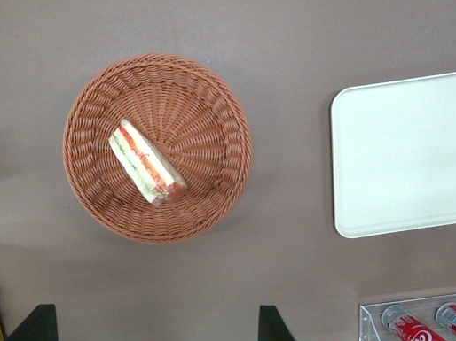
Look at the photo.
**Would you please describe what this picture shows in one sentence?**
A wrapped sandwich lies in a round woven basket on a grey surface, with a pale rectangular tray to the right, red cans in a clear container at the lower right, and dark gripper fingers at the bottom edge.

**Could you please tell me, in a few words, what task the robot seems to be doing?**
Sorting or moving food items

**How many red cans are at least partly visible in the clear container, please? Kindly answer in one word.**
Two

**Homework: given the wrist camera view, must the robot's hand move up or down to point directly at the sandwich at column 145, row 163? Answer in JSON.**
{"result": "up"}

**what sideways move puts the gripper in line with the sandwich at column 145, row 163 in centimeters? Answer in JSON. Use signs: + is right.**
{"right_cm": -4.3}

